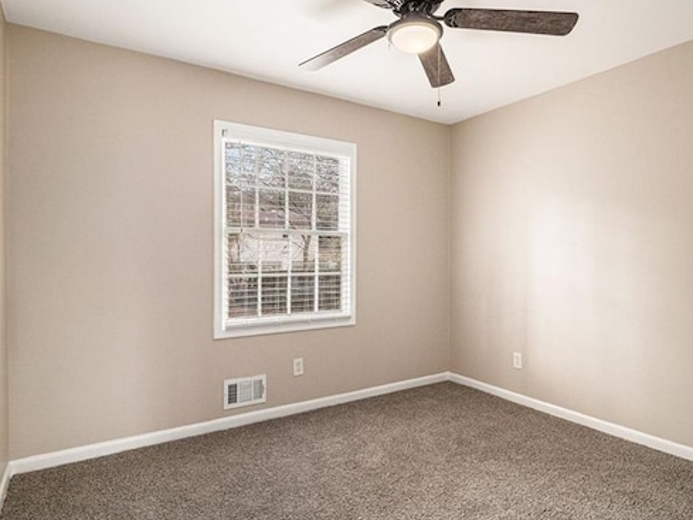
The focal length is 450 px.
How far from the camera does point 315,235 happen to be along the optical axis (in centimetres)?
369

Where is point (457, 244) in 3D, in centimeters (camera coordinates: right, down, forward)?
(107, -15, 437)

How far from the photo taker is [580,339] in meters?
3.31

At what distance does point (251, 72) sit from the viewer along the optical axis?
3265 millimetres

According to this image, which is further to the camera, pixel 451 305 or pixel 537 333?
pixel 451 305

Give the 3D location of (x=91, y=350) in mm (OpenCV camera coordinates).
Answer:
(-1541, 550, 2787)

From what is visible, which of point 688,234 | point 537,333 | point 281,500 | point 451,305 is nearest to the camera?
point 281,500

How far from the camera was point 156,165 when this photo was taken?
9.84 feet

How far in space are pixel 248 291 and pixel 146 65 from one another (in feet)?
5.36

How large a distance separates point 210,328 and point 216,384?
1.33 feet

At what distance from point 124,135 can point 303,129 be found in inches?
50.7

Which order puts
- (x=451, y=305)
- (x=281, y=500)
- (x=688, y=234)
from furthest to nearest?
(x=451, y=305) → (x=688, y=234) → (x=281, y=500)

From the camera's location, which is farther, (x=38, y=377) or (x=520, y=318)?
(x=520, y=318)

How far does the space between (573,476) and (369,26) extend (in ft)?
9.15

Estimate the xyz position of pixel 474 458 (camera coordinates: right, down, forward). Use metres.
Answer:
(0.78, 1.21, 2.74)

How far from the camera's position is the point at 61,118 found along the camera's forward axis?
272 cm

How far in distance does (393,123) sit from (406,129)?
0.15 m

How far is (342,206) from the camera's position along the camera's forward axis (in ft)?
12.6

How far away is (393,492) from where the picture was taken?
7.71 ft

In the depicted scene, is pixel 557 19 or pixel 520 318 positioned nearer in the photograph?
pixel 557 19

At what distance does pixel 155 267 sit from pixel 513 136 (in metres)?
2.97

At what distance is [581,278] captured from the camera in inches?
130

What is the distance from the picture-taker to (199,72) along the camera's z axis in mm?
3155
